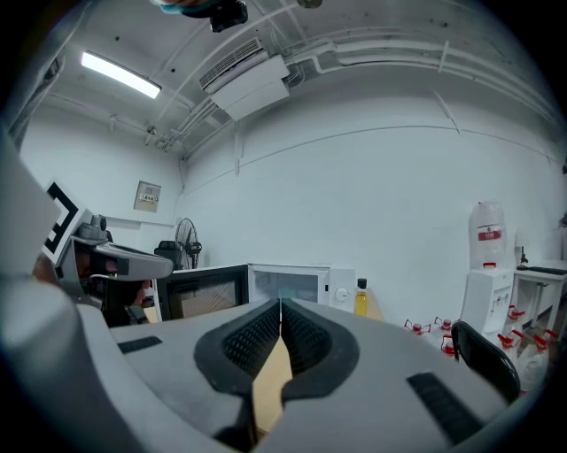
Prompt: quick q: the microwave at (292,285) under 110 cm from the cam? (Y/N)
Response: Y

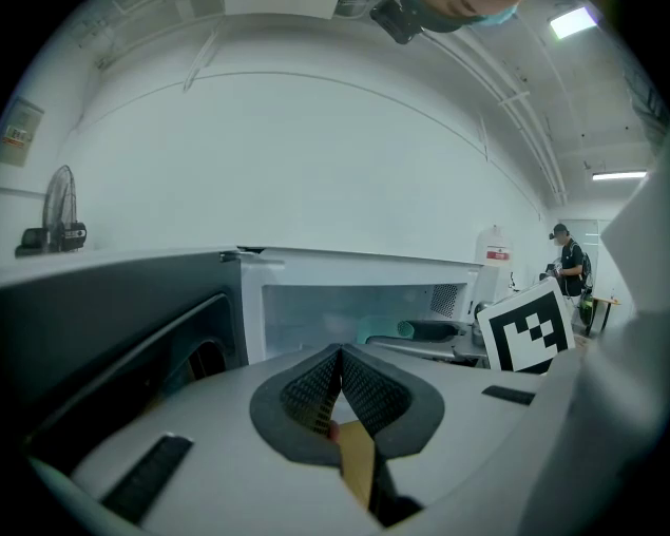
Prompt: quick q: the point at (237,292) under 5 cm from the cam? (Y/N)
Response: N

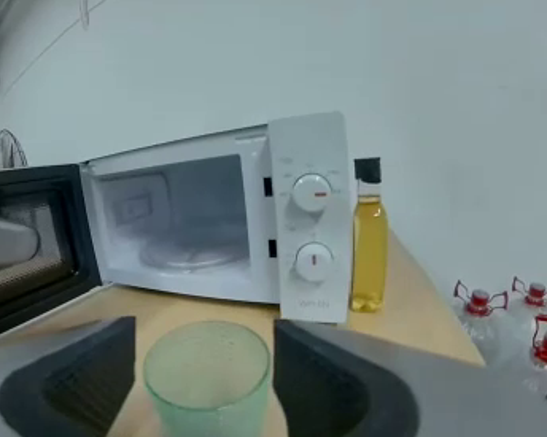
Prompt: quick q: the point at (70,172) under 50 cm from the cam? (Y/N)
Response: Y

